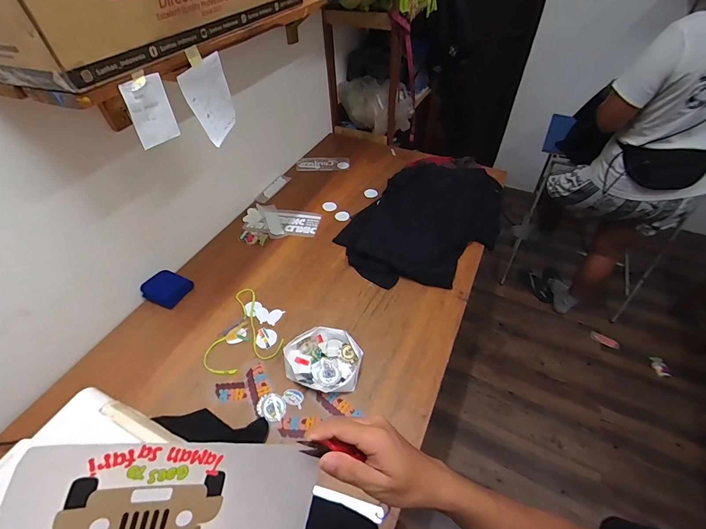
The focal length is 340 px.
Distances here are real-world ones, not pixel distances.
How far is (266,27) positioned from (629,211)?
1.43 meters

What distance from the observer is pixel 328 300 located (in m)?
1.04

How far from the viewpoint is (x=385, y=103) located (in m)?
1.56

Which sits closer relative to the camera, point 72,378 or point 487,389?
point 72,378

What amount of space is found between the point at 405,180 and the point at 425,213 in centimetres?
16.0

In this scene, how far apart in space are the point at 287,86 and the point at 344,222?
2.302 ft

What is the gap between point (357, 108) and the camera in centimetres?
165.8

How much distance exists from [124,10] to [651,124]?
5.352 feet

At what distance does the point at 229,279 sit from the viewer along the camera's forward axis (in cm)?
111.3

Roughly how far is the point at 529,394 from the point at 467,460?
1.516 feet

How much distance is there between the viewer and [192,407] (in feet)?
2.72

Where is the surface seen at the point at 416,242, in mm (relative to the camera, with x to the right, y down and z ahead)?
(213, -74, 1131)

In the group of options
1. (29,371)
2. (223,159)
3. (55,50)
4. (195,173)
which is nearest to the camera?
(55,50)

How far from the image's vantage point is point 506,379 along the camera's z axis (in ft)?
5.58

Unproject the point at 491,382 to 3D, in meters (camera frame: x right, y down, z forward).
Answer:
(0.690, 0.585, 1.692)

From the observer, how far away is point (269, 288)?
107.9cm

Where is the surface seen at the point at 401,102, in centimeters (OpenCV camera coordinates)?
(22.5, -75.4, 157.2)

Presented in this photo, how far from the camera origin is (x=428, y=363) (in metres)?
0.91

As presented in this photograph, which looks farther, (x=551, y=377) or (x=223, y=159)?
(x=551, y=377)

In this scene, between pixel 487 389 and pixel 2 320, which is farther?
pixel 487 389

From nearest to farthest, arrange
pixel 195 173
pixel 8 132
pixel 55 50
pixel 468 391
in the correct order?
1. pixel 55 50
2. pixel 8 132
3. pixel 195 173
4. pixel 468 391

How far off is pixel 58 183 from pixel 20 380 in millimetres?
500

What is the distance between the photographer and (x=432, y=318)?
1.02 m
